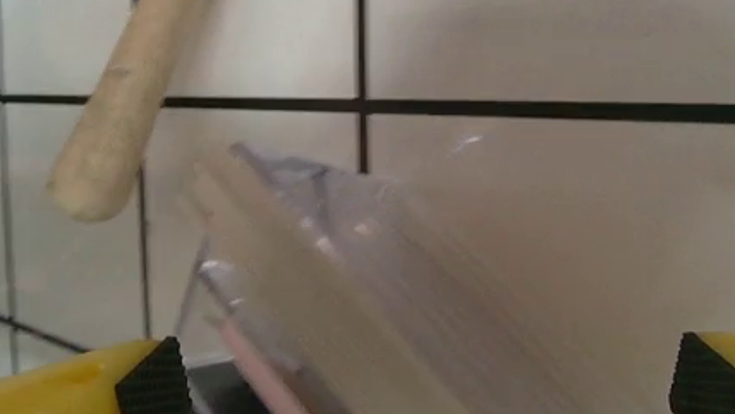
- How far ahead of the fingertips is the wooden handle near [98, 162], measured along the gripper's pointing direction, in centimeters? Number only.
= 9.4
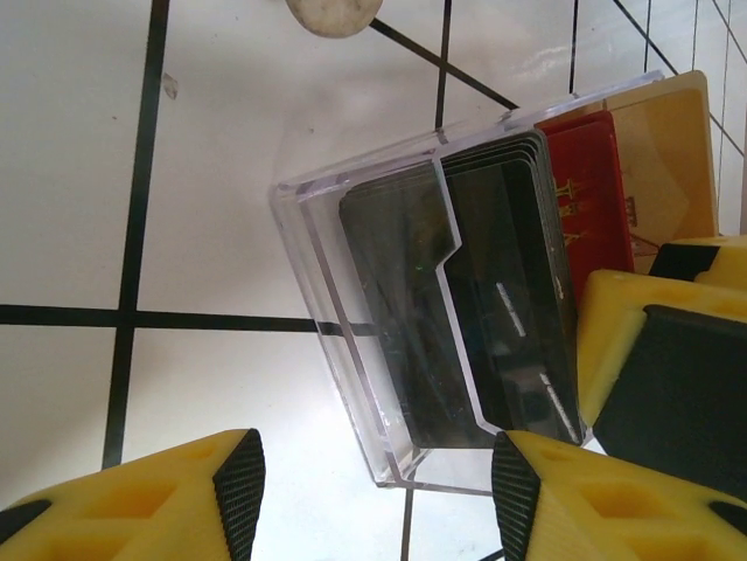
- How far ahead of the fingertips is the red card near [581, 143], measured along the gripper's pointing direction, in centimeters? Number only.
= 6.9
